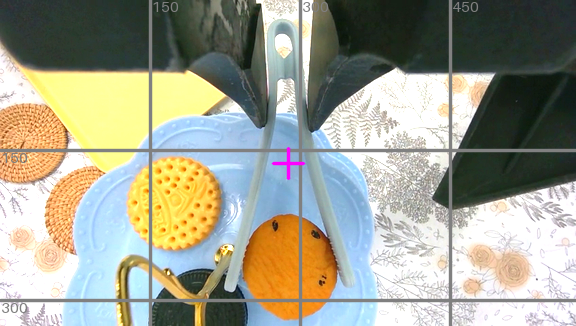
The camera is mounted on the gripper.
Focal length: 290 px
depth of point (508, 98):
0.137 m
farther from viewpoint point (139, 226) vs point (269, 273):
point (139, 226)
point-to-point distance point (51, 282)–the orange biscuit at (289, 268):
0.372 m
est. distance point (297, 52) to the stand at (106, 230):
0.134 m
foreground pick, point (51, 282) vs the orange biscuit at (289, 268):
the orange biscuit at (289, 268)
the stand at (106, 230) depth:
0.148 m
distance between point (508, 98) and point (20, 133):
0.482 m
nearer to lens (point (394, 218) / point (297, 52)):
point (297, 52)
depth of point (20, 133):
0.356 m
